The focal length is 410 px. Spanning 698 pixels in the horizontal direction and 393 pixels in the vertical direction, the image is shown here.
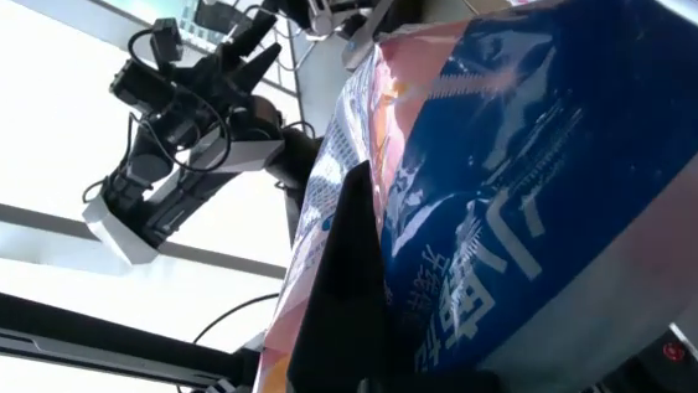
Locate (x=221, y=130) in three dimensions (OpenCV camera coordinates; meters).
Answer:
(-0.175, -0.090, 0.561)

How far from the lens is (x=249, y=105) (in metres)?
0.575

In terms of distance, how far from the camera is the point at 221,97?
54.9 cm

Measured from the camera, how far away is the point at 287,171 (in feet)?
2.046

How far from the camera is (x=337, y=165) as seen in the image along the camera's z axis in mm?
132

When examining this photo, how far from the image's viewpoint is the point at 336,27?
87.50 inches

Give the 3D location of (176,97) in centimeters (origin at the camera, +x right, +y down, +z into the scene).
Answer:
(-22.4, -12.9, 53.2)

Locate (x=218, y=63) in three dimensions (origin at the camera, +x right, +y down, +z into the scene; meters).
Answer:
(-0.172, -0.175, 0.540)

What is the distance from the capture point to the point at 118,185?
0.603m

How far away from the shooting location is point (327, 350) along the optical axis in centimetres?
6.9

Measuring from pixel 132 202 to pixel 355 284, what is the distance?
633 millimetres

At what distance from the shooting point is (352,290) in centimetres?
7.5

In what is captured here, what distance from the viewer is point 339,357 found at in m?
0.068
